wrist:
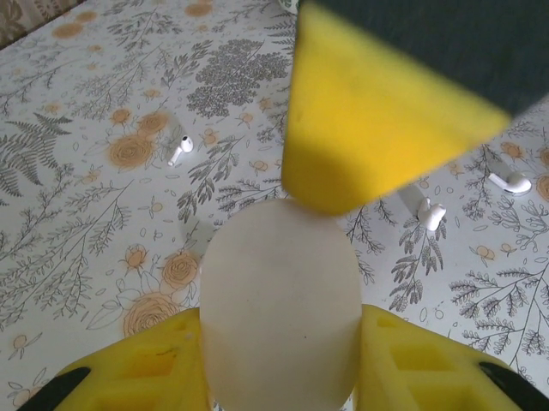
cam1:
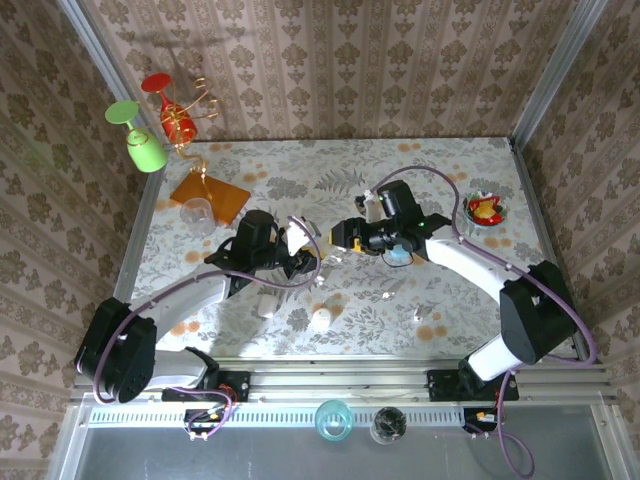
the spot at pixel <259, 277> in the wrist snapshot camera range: 0.078 m
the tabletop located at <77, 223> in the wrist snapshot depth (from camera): 0.281 m
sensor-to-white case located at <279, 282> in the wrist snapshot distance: 0.078 m
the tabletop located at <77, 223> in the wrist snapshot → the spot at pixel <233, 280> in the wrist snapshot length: 0.257 m
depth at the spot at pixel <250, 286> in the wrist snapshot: 0.078 m
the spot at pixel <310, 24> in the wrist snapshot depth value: 0.047 m
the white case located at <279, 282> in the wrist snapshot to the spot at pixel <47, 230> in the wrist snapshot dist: 0.277 m
